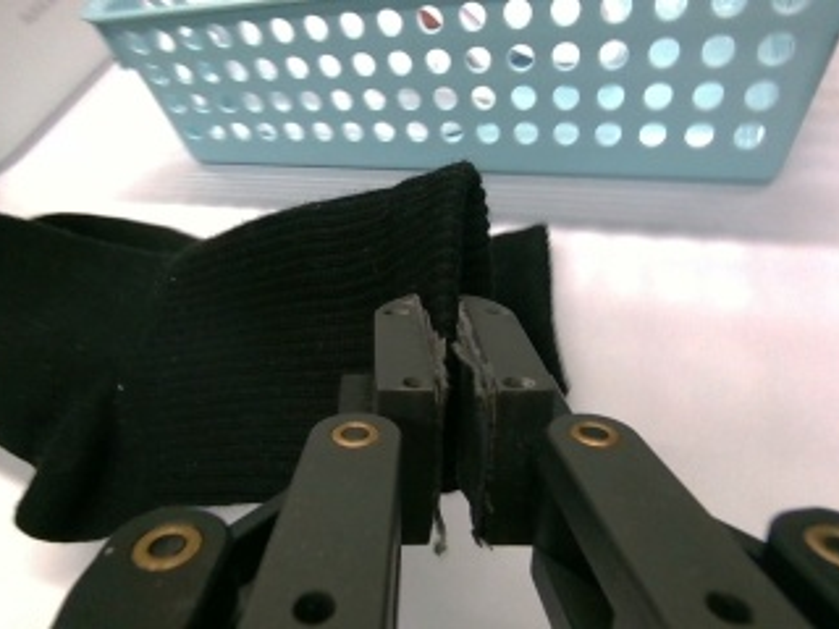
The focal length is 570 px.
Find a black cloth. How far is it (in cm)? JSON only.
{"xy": [135, 347], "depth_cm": 19.6}
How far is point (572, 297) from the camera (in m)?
0.192
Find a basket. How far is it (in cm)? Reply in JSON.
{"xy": [614, 87], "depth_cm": 19.1}
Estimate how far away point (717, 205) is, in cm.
20.3
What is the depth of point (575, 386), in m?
0.171
